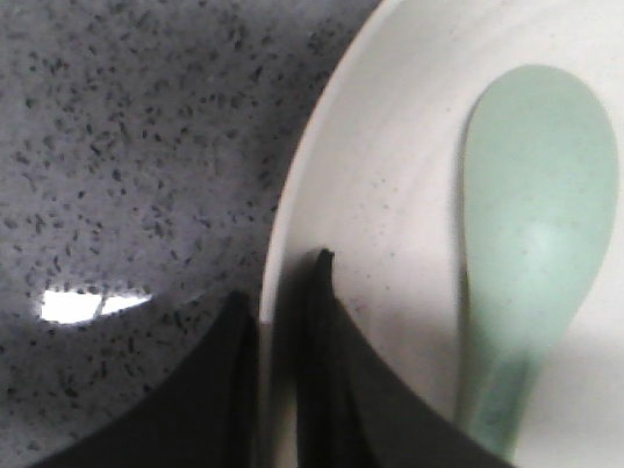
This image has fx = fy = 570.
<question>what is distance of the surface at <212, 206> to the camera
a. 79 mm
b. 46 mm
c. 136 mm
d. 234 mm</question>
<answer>c</answer>
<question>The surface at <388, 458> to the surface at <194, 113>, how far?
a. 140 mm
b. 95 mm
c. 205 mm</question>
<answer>b</answer>
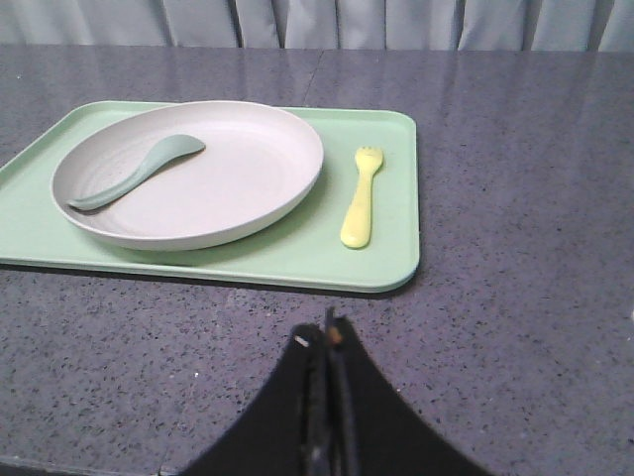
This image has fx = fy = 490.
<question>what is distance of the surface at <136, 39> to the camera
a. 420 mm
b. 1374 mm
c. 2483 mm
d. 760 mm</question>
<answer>d</answer>
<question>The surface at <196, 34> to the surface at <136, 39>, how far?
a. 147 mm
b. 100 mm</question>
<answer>b</answer>
